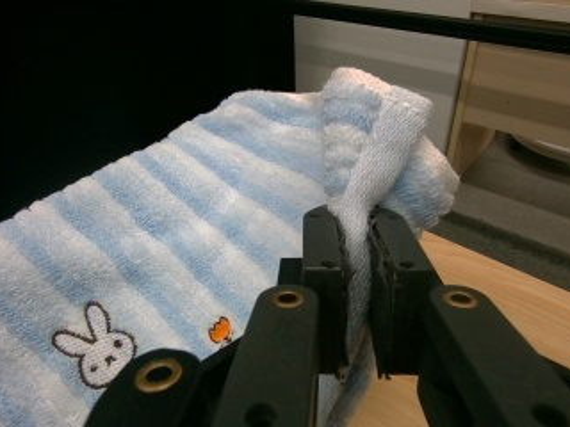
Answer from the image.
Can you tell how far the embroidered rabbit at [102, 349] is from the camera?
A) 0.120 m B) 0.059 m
A

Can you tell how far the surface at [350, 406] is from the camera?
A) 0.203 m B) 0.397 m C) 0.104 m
C

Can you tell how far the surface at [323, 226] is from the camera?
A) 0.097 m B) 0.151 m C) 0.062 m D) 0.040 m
A

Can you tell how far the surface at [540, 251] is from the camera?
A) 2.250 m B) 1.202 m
B

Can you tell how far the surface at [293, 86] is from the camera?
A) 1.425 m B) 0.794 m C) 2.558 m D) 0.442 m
A

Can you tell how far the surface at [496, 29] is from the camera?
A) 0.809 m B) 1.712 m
A

